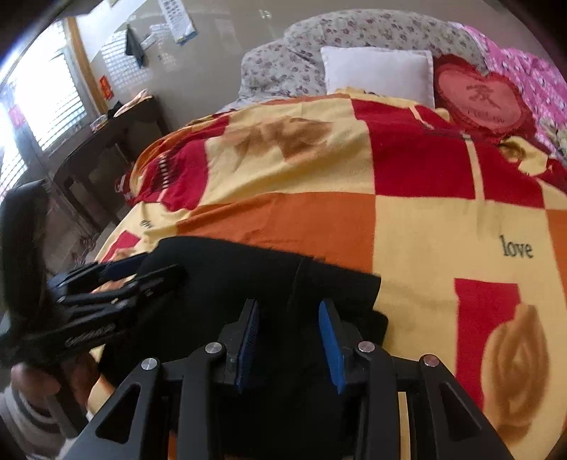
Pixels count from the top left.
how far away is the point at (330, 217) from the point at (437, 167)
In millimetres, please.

144mm or so.

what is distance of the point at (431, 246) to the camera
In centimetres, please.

17.7cm from the camera.

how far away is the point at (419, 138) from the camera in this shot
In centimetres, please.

It's about 19.6cm away.

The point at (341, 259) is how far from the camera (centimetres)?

19.7cm or so.

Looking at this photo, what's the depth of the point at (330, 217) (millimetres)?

About 230mm.

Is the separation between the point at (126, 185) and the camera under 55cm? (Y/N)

N

